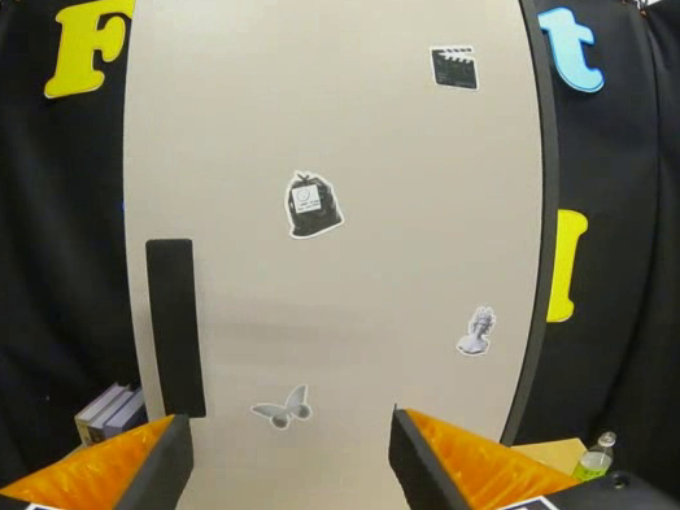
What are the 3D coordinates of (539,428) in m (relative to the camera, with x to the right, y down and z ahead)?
(0.499, 0.481, 0.878)

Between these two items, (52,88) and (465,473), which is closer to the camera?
(465,473)

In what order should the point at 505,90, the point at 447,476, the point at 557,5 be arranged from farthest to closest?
the point at 557,5, the point at 505,90, the point at 447,476

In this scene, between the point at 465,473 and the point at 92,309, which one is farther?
the point at 92,309

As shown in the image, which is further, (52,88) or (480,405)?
(52,88)

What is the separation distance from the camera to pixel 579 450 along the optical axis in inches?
28.29

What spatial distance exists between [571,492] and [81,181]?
1.03 m

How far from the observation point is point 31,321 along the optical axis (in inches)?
32.21

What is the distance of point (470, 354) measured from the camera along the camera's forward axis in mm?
332

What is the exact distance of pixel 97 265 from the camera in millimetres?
849

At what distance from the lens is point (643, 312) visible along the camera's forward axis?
799 mm

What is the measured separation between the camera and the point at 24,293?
2.676 feet

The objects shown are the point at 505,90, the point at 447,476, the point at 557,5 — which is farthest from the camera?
the point at 557,5

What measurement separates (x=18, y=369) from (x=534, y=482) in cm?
112.0

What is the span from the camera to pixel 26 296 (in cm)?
82.0

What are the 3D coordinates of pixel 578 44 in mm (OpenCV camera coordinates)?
(562, -533, 743)

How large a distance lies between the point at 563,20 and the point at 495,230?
830mm

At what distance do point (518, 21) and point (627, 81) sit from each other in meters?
0.72

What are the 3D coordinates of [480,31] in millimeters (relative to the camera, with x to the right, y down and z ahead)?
(123, -208, 294)

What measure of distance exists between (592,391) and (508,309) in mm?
774

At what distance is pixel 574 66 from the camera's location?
2.474 feet

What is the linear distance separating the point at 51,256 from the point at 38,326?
20.5cm

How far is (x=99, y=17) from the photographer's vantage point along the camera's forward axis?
78.2 centimetres
